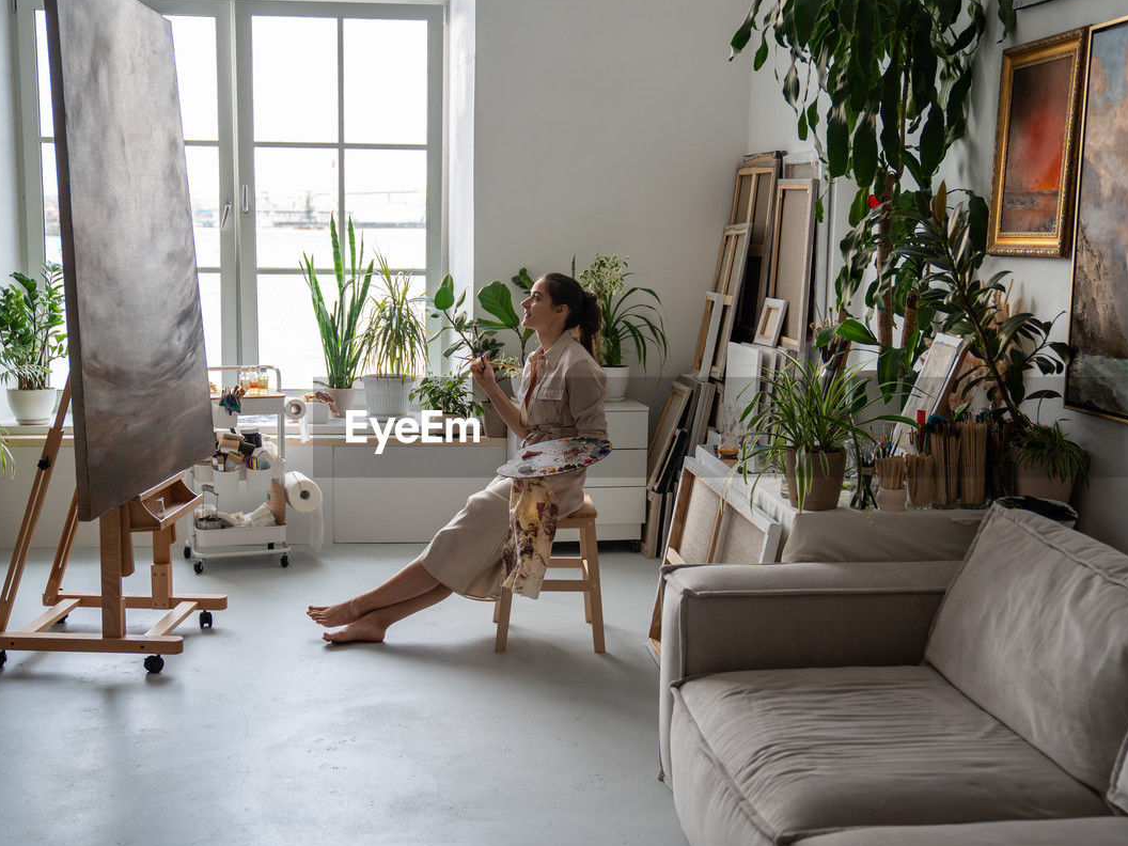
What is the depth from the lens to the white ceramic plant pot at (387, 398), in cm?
533.6
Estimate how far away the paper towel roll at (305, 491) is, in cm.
460.2
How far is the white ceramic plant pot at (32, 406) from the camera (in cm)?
514.1
